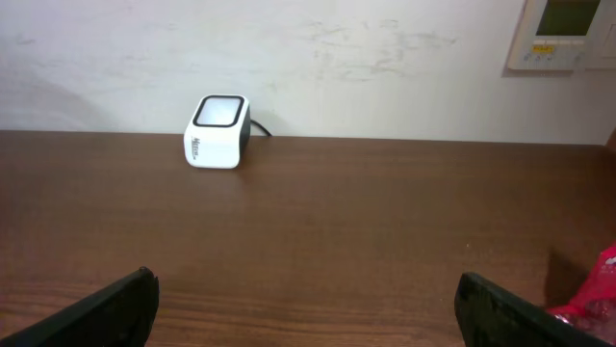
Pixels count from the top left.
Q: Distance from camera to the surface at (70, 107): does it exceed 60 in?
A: Nope.
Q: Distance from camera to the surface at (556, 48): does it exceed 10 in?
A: Yep.
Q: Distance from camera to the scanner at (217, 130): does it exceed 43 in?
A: Nope.
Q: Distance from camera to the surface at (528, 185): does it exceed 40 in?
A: Nope.
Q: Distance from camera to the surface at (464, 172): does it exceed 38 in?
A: Nope.
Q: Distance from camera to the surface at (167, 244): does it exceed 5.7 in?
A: Yep.
